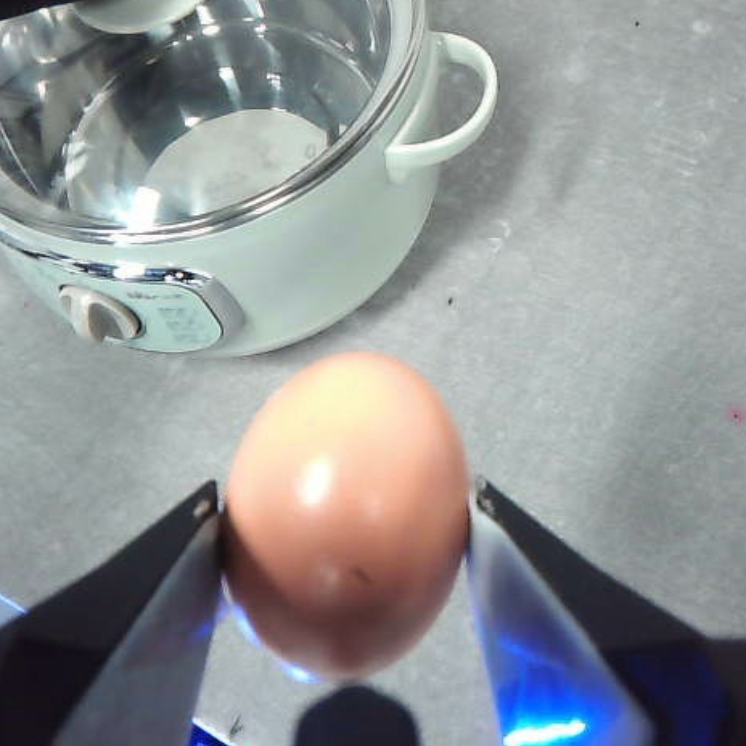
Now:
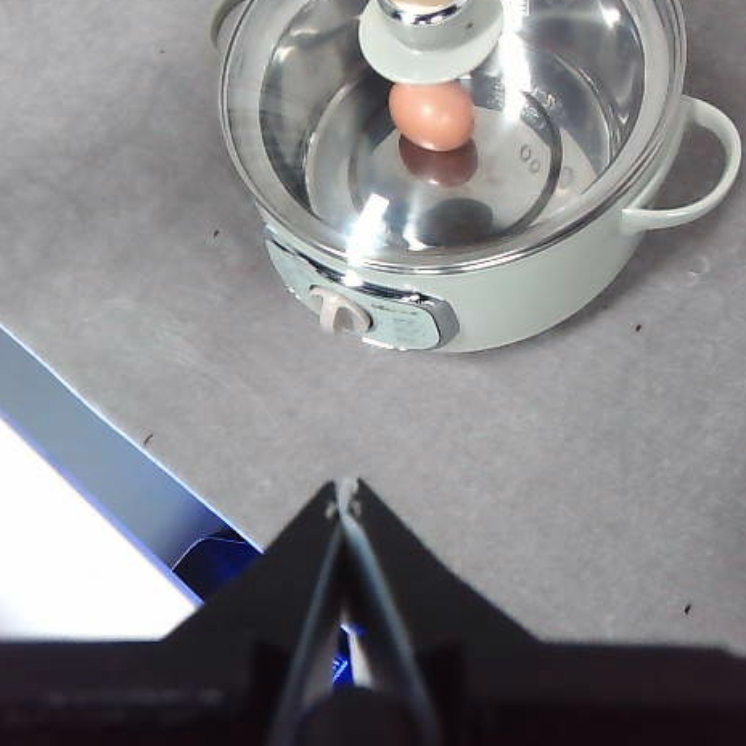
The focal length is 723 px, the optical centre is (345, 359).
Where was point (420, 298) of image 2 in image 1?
[184, 276]
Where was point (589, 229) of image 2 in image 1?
[350, 168]
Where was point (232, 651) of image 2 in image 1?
on the gripper
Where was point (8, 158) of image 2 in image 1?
out of view
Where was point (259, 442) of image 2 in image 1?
[45, 500]
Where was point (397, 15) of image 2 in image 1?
out of view
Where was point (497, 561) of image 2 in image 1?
hidden
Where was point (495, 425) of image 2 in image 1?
hidden
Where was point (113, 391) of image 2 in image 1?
out of view
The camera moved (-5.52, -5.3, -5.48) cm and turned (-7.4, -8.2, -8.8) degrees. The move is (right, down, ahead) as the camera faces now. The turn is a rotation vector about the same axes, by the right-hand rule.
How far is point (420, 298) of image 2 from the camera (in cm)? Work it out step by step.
Same point in image 1: (184, 276)
Lens distortion: small
Corrected for the turn = (184, 276) rotated by (7.4, 8.2, 8.8) degrees = (309, 166)
Shift in y = 166 - 298 = -132 px
Pixels from centre = 166 - 359 = -193 px
Depth = (focal length * move down - pixels from centre * move ahead) / shift = (723 * (-5.3) - (-193) * (-5.48)) / (-132) = (-3831.9 - 1057.64) / (-132) = -4889.54 / (-132) = 37.0 cm
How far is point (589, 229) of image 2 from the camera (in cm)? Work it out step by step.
Same point in image 1: (350, 168)
Lens distortion: small
Corrected for the turn = (350, 168) rotated by (7.4, 8.2, 8.8) degrees = (495, 72)
Shift in y = 72 - 229 = -157 px
Pixels from centre = 72 - 359 = -287 px
Depth = (focal length * move down - pixels from centre * move ahead) / shift = (723 * (-5.3) - (-287) * (-5.48)) / (-157) = (-3831.9 - 1572.76) / (-157) = -5404.66 / (-157) = 34.4 cm
